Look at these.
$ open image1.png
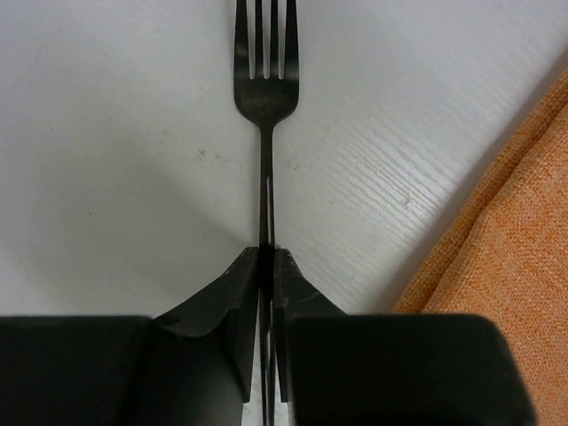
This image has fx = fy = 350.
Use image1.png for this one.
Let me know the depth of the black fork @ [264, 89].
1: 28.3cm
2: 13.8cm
2

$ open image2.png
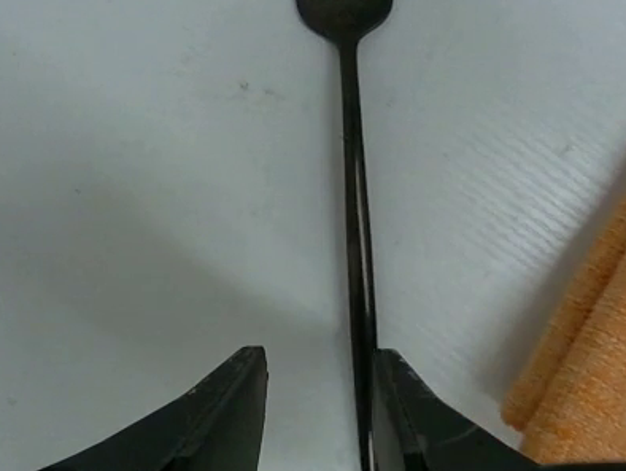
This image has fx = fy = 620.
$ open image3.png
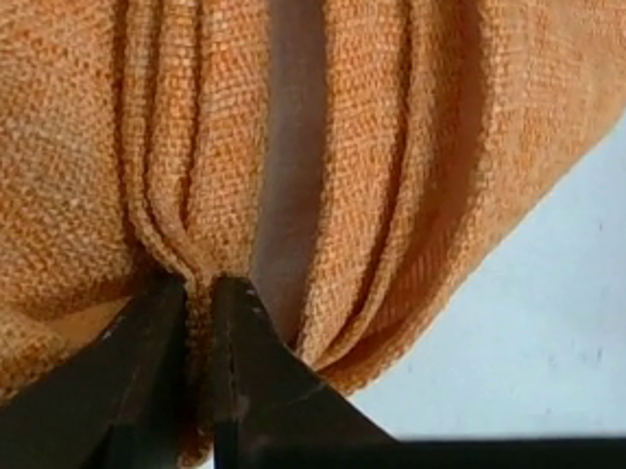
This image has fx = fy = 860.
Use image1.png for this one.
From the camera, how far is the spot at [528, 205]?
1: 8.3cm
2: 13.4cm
2

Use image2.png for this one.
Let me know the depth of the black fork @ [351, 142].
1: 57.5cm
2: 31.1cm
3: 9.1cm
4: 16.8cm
4

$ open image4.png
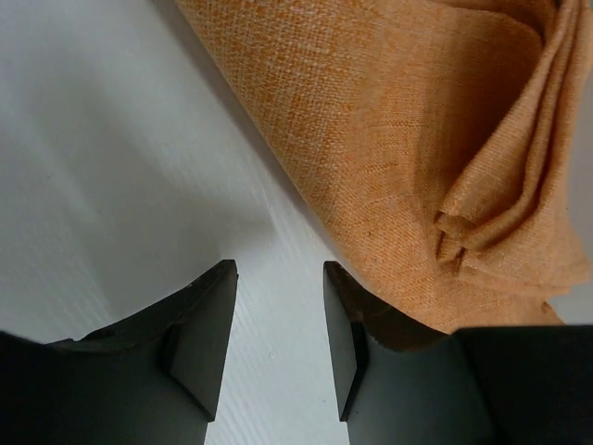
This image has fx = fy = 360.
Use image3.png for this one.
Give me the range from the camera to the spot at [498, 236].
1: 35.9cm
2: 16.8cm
2

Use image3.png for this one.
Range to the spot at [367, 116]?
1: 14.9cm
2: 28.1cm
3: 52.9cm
1

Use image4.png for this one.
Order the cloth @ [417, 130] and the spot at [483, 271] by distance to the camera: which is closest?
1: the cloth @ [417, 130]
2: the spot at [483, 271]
1

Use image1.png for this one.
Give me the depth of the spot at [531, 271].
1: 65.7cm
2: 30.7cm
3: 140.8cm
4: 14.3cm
4

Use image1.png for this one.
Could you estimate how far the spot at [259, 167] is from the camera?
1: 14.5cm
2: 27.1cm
1

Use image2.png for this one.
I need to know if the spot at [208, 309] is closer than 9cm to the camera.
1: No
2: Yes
1

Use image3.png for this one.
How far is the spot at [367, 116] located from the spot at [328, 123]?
0.8cm

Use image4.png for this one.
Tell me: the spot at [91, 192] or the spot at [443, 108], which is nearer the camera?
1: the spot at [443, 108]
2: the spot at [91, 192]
2

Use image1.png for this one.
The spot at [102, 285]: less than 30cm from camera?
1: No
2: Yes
2

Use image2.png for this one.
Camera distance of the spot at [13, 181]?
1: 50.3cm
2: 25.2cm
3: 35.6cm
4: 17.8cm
4

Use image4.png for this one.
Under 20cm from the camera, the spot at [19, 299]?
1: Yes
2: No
1

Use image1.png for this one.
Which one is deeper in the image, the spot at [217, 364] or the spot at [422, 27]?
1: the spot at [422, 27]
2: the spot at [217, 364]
1

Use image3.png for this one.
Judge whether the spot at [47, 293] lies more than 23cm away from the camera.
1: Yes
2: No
2

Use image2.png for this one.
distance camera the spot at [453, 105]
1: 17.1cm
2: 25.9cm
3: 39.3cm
1

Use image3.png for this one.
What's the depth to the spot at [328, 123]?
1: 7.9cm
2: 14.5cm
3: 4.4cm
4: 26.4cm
2

